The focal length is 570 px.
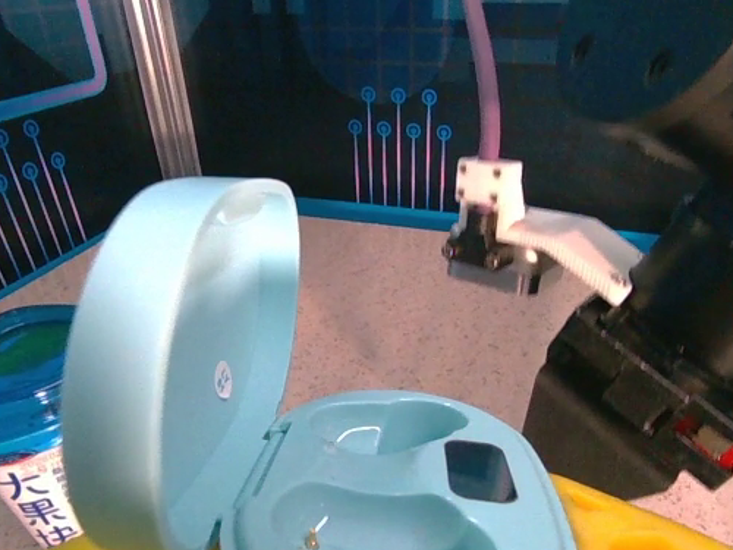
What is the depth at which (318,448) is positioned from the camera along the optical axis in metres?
0.076

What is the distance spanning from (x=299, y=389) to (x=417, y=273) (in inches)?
7.66

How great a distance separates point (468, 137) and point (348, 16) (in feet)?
0.616

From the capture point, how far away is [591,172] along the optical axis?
2.058ft

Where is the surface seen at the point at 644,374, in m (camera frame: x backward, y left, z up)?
(-0.166, -0.083, -0.030)

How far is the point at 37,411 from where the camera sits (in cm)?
24.9

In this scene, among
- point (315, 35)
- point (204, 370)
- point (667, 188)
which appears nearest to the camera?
point (204, 370)

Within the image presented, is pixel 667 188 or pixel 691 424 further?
pixel 667 188

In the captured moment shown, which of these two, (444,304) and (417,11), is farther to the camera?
(417,11)

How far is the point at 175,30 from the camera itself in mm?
722

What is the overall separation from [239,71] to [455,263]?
58.1 centimetres

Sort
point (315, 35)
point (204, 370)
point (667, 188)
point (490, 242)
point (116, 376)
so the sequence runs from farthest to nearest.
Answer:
point (315, 35) > point (667, 188) > point (490, 242) > point (204, 370) > point (116, 376)

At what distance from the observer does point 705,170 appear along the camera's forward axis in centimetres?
13.5

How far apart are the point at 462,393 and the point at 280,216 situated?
333mm

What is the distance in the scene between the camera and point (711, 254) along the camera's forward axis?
0.170 m

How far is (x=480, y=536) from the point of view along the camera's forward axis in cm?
5.9

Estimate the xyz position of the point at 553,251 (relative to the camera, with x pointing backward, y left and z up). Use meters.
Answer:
(-0.206, -0.068, 0.009)

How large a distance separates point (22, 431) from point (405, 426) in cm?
21.4

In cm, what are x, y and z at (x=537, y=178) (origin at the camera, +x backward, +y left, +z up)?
(-65.2, -19.6, 11.1)

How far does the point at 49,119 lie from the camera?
618 mm

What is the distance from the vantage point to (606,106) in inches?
5.14

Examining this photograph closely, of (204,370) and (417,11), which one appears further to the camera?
(417,11)

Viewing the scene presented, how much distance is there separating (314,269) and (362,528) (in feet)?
1.677
